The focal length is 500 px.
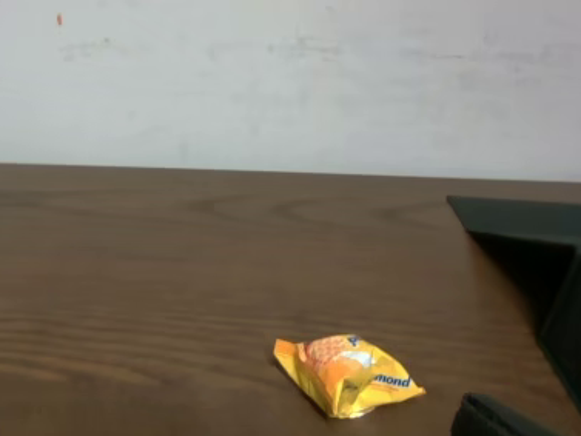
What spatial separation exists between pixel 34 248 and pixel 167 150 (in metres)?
0.22

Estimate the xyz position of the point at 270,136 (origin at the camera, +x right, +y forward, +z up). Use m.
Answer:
(-0.026, 0.609, 0.097)

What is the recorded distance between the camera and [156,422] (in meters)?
0.28

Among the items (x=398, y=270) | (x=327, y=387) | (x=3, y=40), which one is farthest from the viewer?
(x=3, y=40)

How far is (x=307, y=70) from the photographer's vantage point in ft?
1.89

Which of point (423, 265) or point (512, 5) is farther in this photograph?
point (512, 5)

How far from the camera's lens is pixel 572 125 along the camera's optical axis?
63.5 cm

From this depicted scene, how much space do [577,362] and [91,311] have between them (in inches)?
13.24

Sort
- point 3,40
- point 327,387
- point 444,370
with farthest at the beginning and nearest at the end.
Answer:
point 3,40 > point 444,370 > point 327,387

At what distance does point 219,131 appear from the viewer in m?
0.60

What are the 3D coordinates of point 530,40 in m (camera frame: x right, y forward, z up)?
(0.254, 0.586, 0.189)

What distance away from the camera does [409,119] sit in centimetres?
61.4

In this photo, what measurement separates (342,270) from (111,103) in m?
0.34

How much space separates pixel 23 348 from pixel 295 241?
25.9cm

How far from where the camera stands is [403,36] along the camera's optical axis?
57.1 cm

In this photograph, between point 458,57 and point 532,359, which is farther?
point 458,57

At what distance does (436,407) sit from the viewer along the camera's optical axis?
12.75 inches

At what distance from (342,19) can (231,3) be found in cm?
11.9

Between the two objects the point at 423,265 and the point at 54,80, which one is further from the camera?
the point at 54,80

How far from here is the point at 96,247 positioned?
0.44m

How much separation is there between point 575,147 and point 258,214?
39.6 cm

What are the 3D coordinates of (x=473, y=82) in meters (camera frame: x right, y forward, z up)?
(0.201, 0.601, 0.151)

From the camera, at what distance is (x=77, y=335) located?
0.34m
